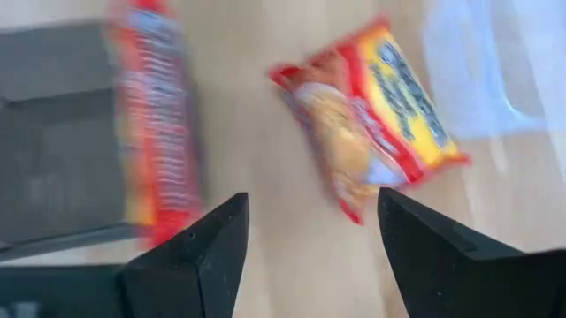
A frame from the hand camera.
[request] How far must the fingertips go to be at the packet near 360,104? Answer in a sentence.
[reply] Measured from the fingertips, the packet near 360,104 is 5.5 in away.
